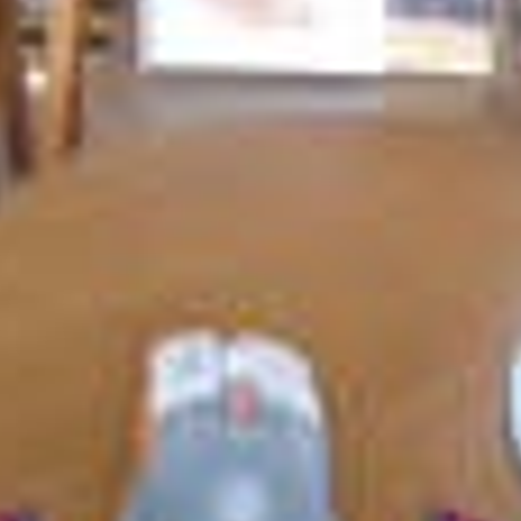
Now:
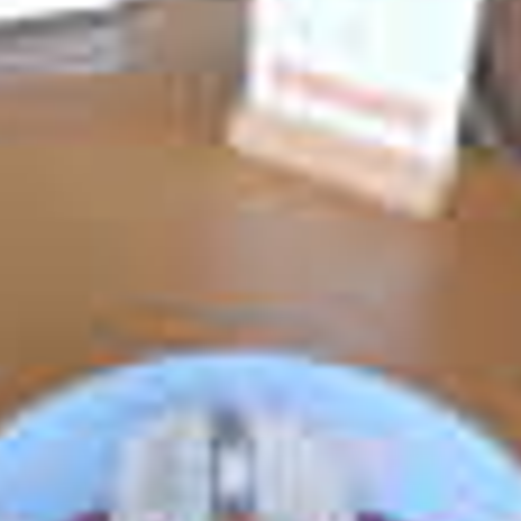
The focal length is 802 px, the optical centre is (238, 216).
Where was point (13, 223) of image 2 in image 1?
[465, 212]
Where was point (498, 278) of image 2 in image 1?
out of view
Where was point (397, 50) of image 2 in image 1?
out of view
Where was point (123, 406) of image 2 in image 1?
out of view
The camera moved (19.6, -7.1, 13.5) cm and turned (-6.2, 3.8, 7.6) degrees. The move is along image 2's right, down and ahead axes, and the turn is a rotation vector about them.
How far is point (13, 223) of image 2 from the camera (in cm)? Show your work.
Match in image 1: (465, 212)
Lens distortion: too large to triangulate
Depth ≈ 33.6 cm
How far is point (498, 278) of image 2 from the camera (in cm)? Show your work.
Match in image 1: out of view, so can't triangulate
Depth ≈ 32.2 cm
